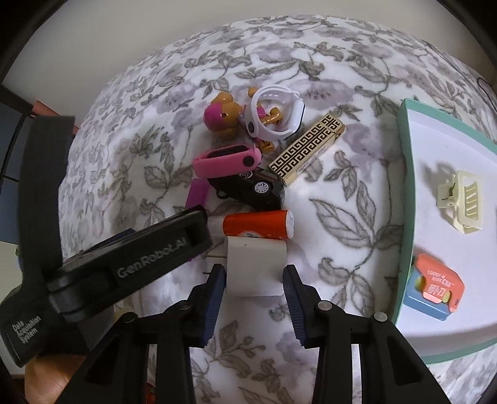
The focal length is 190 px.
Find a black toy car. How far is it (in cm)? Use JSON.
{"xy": [252, 190], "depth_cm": 13.6}
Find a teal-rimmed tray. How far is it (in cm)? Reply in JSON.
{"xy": [409, 192], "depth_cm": 11.2}
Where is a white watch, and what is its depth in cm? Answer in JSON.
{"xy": [273, 118], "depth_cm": 15.3}
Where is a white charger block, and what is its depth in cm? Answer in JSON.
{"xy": [256, 269], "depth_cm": 12.5}
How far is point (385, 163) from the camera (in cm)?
13.7
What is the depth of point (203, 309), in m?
0.08
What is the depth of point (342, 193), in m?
0.15
